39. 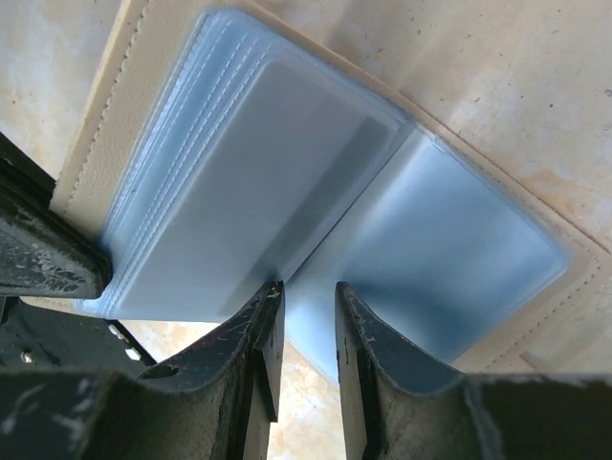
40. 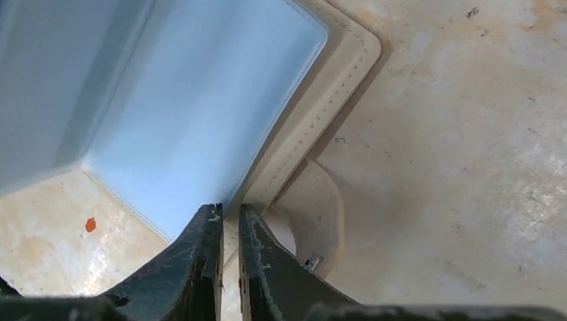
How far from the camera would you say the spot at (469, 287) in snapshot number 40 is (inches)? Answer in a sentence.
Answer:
The camera sees the spot at (469, 287) in snapshot number 40 at a depth of 5.3 in.
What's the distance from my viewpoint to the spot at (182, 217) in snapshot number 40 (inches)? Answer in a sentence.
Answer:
The depth of the spot at (182, 217) in snapshot number 40 is 6.3 in.
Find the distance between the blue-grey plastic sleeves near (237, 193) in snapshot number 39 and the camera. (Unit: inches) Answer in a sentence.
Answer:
The blue-grey plastic sleeves near (237, 193) in snapshot number 39 lies at roughly 4.4 in from the camera.
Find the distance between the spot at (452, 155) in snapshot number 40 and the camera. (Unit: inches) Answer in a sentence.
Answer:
The spot at (452, 155) in snapshot number 40 has a depth from the camera of 5.1 in.
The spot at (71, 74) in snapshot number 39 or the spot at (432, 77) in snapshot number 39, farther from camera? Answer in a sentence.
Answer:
Between the spot at (71, 74) in snapshot number 39 and the spot at (432, 77) in snapshot number 39, the object deeper in the scene is the spot at (71, 74) in snapshot number 39.
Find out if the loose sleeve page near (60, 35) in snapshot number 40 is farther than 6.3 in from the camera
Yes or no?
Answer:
no
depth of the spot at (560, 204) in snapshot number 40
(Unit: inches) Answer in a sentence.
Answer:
From where the picture was taken, the spot at (560, 204) in snapshot number 40 is about 4.8 in away.
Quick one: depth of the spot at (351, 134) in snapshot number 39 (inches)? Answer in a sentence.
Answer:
The depth of the spot at (351, 134) in snapshot number 39 is 4.7 in.
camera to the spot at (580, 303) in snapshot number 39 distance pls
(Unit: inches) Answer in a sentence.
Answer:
The image puts the spot at (580, 303) in snapshot number 39 at a depth of 4.6 in.
